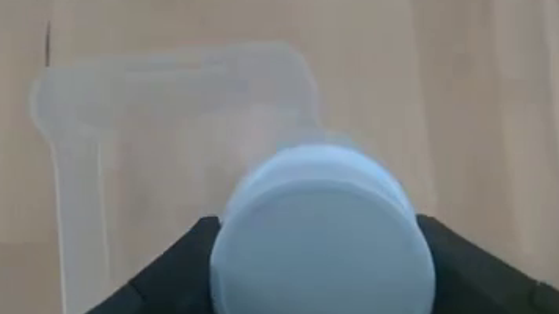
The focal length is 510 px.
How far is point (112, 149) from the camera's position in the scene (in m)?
0.315

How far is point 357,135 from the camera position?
0.323 metres

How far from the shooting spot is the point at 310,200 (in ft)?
0.270

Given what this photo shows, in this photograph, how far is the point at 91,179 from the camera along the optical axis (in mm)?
313

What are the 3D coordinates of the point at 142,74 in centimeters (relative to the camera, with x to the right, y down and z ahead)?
(-8.8, -5.2, 31.9)

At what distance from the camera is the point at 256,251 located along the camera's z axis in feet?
0.272

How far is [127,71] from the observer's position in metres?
0.318

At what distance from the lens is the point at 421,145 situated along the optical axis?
32.5cm

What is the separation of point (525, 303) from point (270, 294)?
37mm

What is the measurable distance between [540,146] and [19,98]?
333mm

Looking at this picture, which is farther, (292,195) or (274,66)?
(274,66)

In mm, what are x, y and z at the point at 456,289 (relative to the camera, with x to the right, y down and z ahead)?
(26, 20, 78)

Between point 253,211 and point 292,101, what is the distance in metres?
0.244

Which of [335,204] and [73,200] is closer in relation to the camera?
[335,204]

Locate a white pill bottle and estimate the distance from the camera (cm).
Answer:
(322, 281), 8.3 cm

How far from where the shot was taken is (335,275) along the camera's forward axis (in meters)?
0.083

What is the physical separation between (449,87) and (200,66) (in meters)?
0.159
